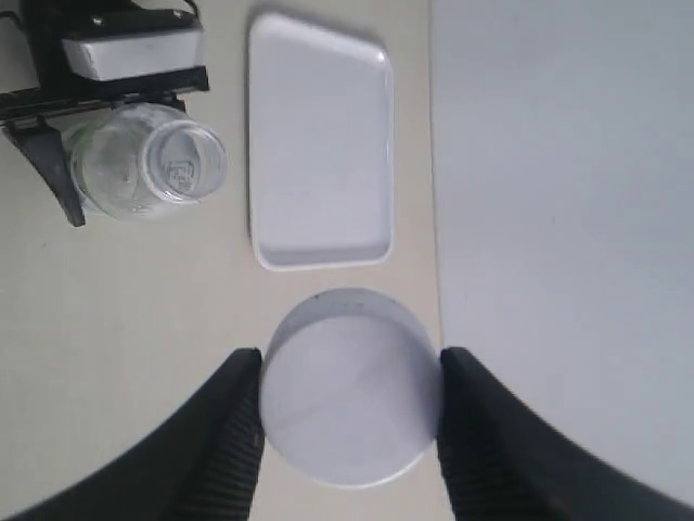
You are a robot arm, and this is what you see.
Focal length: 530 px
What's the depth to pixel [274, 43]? 55.9 centimeters
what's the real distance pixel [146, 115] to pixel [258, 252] 24.7 centimeters
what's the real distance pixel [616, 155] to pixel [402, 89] 27.6 centimeters
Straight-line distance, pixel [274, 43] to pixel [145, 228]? 23.5 centimeters
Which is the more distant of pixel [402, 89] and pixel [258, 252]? pixel [402, 89]
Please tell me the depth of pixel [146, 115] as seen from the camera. 31.2 centimeters
